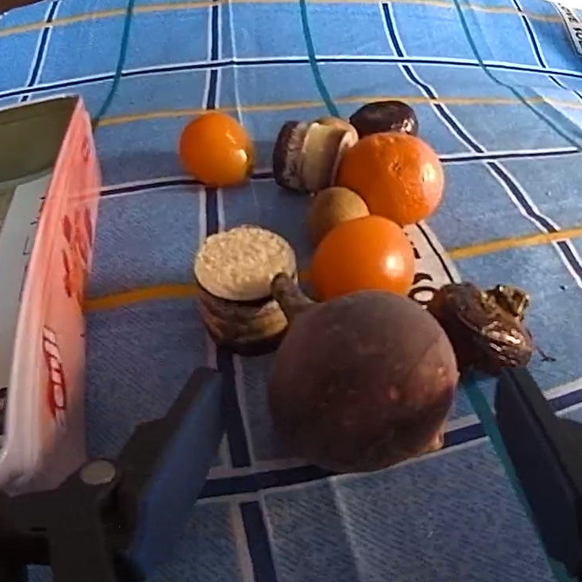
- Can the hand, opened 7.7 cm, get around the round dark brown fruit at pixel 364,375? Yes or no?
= yes
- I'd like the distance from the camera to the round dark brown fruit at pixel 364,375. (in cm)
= 10
